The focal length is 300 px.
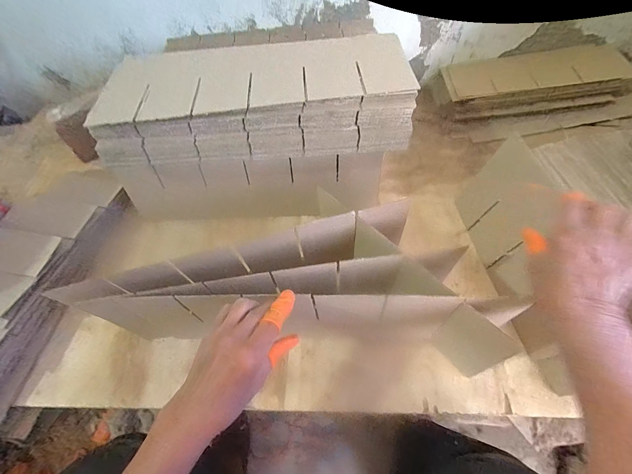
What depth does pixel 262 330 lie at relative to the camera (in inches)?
11.81

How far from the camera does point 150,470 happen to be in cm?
26.3

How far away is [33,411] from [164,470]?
0.404 meters

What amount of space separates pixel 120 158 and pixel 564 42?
96.9 cm

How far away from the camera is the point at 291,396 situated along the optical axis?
46.1 cm

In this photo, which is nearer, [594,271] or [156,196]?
[594,271]

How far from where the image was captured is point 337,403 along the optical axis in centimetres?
46.0

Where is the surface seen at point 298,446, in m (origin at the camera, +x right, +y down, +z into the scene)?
(-0.041, 0.498, 0.723)

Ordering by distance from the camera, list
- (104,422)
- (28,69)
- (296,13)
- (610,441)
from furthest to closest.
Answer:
(28,69)
(296,13)
(104,422)
(610,441)

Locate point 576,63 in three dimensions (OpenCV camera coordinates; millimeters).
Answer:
(577, -384, 674)

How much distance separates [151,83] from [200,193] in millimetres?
203

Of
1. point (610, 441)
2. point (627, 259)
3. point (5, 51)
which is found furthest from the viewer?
point (5, 51)

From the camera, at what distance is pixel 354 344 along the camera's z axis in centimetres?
49.4

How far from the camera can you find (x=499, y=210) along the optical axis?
0.516m

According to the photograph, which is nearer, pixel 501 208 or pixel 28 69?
pixel 501 208

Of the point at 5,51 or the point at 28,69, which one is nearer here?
the point at 5,51

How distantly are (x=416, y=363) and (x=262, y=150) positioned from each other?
0.413 m

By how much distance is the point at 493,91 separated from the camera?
695 mm

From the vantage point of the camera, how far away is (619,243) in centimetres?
27.6

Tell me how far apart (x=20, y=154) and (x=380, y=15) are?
0.913m

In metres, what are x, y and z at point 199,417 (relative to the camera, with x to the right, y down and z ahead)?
(-0.104, 0.162, 0.272)

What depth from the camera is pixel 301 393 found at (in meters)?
0.464

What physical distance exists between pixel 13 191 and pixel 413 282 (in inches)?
35.14
